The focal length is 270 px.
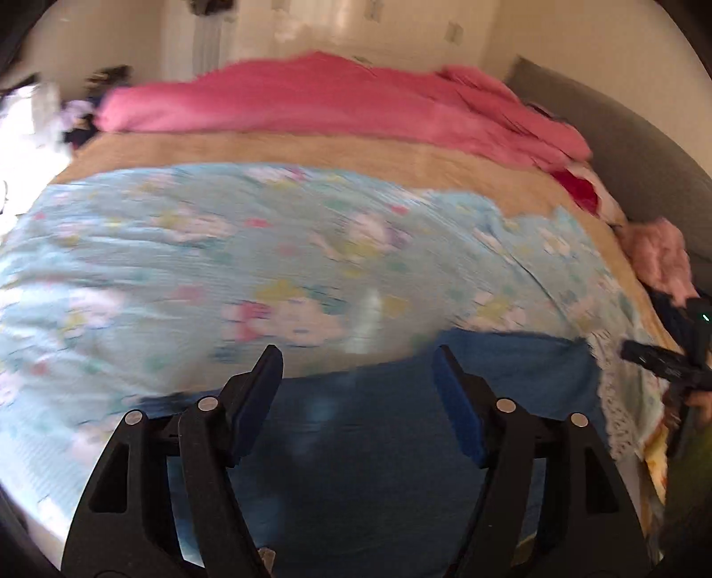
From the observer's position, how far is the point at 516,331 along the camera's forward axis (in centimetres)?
29.2

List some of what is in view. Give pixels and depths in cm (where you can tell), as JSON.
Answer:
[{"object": "grey headboard", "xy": [623, 147]}, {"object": "pink duvet", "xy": [312, 102], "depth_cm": 55.4}, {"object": "tan blanket", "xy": [312, 151], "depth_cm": 51.0}, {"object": "blue denim pants", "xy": [378, 445], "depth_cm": 18.4}]

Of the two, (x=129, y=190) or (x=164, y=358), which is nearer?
(x=164, y=358)

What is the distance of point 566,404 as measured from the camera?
0.740 feet

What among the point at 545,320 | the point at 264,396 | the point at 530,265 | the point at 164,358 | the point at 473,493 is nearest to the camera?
the point at 264,396

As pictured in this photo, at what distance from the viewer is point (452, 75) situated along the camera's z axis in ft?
2.68

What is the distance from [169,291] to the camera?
0.24 metres

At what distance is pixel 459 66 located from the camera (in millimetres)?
789

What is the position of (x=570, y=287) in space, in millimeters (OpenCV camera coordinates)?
(389, 7, 385)

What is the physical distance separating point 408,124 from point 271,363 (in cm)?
73.4

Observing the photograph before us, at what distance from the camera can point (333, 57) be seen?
2.870 ft

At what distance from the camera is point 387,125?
0.62 meters

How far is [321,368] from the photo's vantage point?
23.4 centimetres

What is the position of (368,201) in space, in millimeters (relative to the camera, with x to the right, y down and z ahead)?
(20, -128, 411)

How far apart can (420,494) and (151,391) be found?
0.24m

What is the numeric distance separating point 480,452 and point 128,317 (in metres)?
0.31

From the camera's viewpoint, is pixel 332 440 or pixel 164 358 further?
pixel 164 358

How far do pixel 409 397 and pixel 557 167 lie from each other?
1.24 meters
